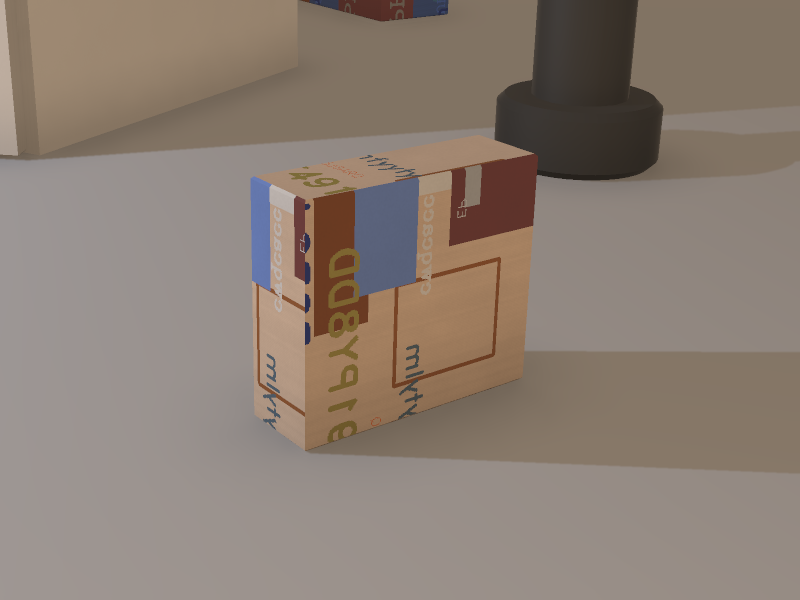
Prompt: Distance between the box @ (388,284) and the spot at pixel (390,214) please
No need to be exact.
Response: 22 mm.

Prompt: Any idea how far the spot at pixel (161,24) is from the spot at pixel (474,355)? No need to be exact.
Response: 404 mm.

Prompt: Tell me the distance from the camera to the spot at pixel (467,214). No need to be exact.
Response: 396 mm.

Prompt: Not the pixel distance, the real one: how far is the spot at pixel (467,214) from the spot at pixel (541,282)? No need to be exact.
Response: 132 mm.

